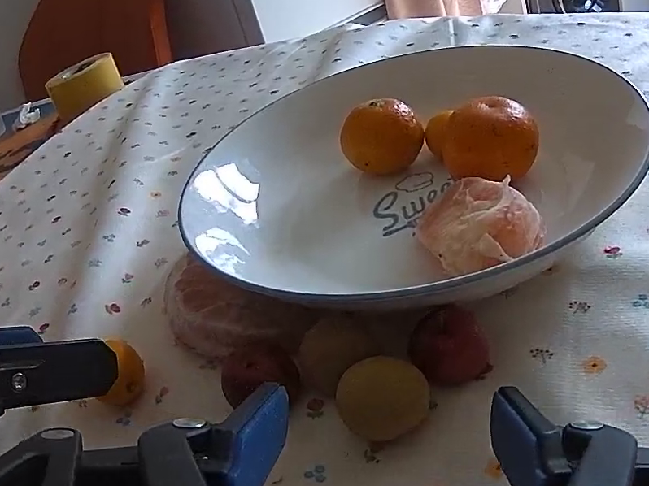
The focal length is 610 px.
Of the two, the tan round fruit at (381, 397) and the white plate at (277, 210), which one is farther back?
The white plate.
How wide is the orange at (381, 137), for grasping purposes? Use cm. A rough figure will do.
4 centimeters.
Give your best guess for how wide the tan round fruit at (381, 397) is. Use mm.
28 millimeters.
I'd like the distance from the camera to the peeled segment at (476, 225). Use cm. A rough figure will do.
20 centimeters.
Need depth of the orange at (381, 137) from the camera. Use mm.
282 millimeters.
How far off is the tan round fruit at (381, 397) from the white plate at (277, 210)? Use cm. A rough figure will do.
14 centimeters.
